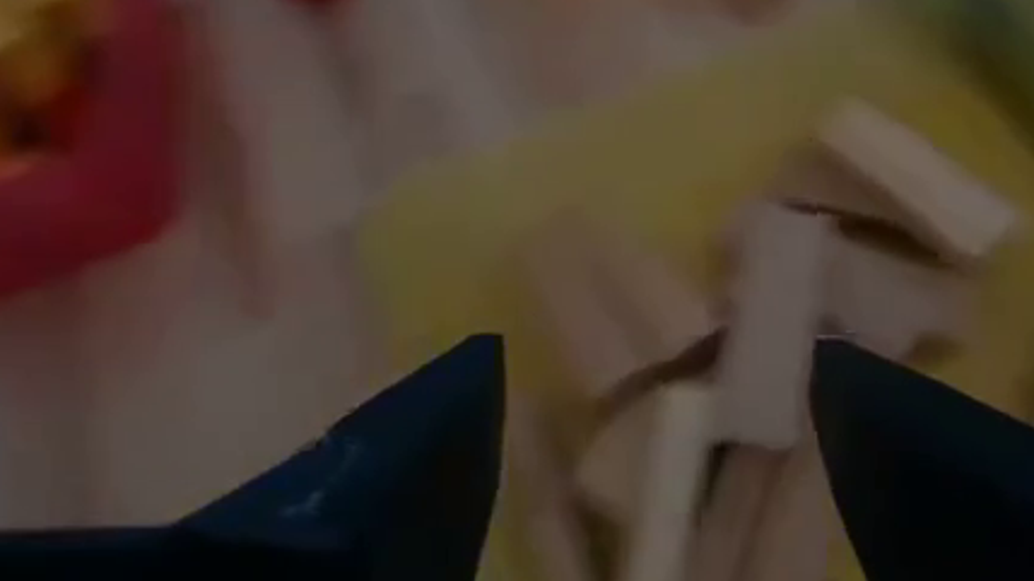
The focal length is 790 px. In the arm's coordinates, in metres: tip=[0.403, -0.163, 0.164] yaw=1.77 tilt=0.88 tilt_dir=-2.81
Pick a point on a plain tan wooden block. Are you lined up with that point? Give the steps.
Plain tan wooden block: pixel (748, 468)
Going straight down, the gripper lands at: (703, 529)
Gap right in the picture ≈ 0.015 m
Gap up in the picture ≈ 0.017 m
Picture right, in the arm's axes = (cos(yaw), sin(yaw)) = (cos(1.77), sin(1.77)) = (-0.198, 0.980)
Picture up, in the arm's axes = (-sin(yaw), cos(yaw)) = (-0.980, -0.198)
Move = gap right × picture right + gap up × picture up = 0.015 × (-0.198, 0.980) + 0.017 × (-0.980, -0.198) = (-0.020, 0.011) m
Goal = tip + move = (0.403, -0.163) + (-0.020, 0.011) = (0.383, -0.152) m
Length of the move = √((-0.020)² + 0.011²) = 0.023 m
Lined up (within 0.02 m)? 0.023 ≥ 0.02, so no
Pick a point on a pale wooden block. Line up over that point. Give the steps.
Pale wooden block: pixel (962, 218)
Going straight down, the gripper lands at: (703, 529)
Gap right in the picture ≈ 0.094 m
Gap up in the picture ≈ 0.098 m
Picture right, in the arm's axes = (cos(yaw), sin(yaw)) = (cos(1.77), sin(1.77)) = (-0.198, 0.980)
Picture up, in the arm's axes = (-sin(yaw), cos(yaw)) = (-0.980, -0.198)
Move = gap right × picture right + gap up × picture up = 0.094 × (-0.198, 0.980) + 0.098 × (-0.980, -0.198) = (-0.115, 0.073) m
Goal = tip + move = (0.403, -0.163) + (-0.115, 0.073) = (0.288, -0.090) m
Length of the move = √((-0.115)² + 0.073²) = 0.136 m
Lined up already (within 0.02 m)? 0.136 ≥ 0.02, so no
